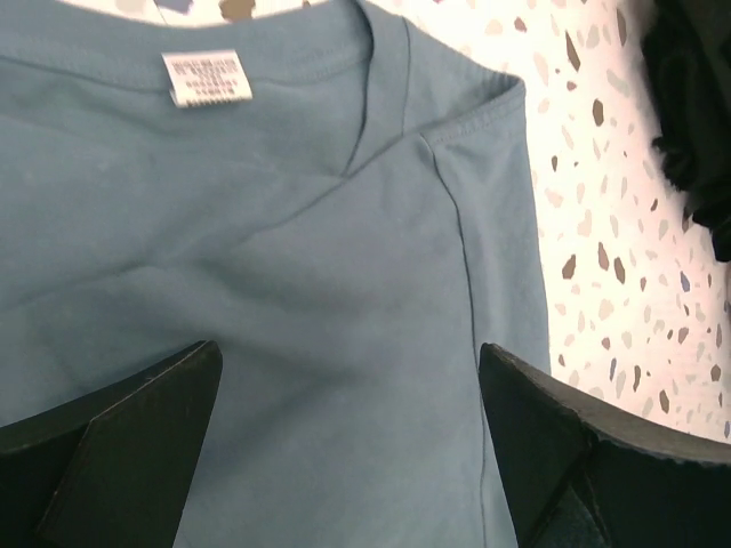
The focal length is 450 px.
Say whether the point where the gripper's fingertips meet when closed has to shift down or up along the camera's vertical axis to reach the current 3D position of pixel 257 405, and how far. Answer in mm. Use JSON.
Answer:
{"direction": "down", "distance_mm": 25}

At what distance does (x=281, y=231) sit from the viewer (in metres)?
0.180

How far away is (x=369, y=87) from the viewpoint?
0.671 ft

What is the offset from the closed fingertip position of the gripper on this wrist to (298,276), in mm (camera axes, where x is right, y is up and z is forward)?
(-22, 25, 35)

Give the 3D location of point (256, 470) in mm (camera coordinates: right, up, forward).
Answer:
(-45, -74, 170)

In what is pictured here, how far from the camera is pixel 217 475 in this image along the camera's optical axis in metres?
0.162

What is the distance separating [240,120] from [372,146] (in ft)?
0.201

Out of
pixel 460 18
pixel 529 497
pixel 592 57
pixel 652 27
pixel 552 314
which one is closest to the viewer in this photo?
pixel 529 497

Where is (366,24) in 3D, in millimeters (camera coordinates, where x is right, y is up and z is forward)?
(-3, 118, 206)

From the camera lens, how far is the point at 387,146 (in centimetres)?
21.0

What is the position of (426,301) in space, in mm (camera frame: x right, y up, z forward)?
(26, -12, 220)

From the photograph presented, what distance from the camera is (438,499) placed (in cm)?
22.0

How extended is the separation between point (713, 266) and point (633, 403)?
0.179 m

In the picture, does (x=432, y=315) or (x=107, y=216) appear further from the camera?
(x=432, y=315)

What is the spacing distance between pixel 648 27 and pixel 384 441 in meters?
0.377

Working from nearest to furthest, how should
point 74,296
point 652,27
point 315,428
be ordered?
1. point 74,296
2. point 315,428
3. point 652,27

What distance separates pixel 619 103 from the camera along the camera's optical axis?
0.325 meters

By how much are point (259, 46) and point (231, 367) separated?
127 mm

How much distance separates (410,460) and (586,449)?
0.148m

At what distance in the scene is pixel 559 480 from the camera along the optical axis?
0.285 feet

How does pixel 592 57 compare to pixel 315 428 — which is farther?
pixel 592 57

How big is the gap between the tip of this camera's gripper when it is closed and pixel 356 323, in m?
0.050

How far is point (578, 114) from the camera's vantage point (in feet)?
0.972

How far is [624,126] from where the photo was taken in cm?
32.7

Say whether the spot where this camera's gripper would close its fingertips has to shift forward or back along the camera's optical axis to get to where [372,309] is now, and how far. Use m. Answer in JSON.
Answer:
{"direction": "forward", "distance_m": 0.054}

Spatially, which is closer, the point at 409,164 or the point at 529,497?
the point at 529,497

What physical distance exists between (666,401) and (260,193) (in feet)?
1.156
